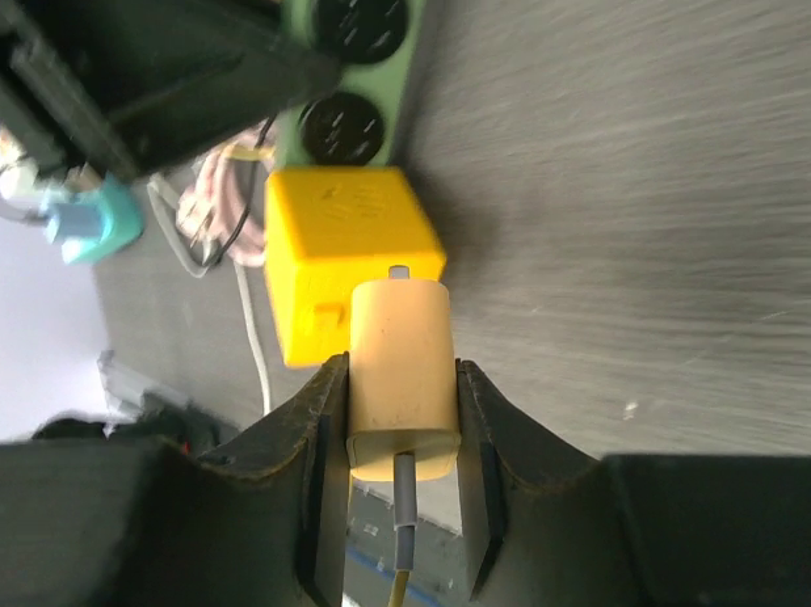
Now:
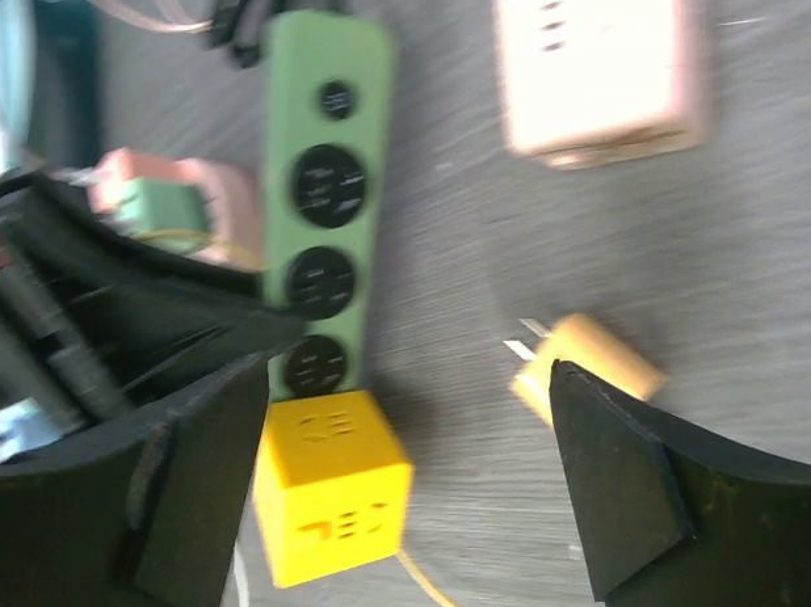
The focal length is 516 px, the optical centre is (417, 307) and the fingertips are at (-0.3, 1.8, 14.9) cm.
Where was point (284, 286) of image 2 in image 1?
[310, 17]
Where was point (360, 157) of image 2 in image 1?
out of view
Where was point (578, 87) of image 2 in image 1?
out of view
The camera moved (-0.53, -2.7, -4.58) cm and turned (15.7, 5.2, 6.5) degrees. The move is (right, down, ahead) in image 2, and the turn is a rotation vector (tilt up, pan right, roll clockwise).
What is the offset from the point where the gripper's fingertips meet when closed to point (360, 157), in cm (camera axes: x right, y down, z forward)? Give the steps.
Same point in image 1: out of view, so can't triangulate
Estimated depth ≈ 22.3 cm
Right of the camera = (x − centre x) × depth / focal length = (360 − 417) × 22.3 / 516 = -2.5 cm
Down from the camera = (y − centre y) × depth / focal length = (157 − 307) × 22.3 / 516 = -6.5 cm
Offset = (right, down, depth) − fingertips = (-2.5, -6.5, 22.3) − (-0.3, 1.8, 14.9) = (-2.2, -8.3, 7.4) cm
Between the fingers? no
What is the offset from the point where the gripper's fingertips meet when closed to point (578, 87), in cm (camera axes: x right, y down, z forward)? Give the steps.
Same point in image 1: out of view, so can't triangulate
Estimated depth ≈ 15.8 cm
Right of the camera = (x − centre x) × depth / focal length = (578 − 417) × 15.8 / 516 = 4.9 cm
Down from the camera = (y − centre y) × depth / focal length = (87 − 307) × 15.8 / 516 = -6.7 cm
Offset = (right, down, depth) − fingertips = (4.9, -6.7, 15.8) − (-0.3, 1.8, 14.9) = (5.2, -8.5, 0.9) cm
Between the fingers? no
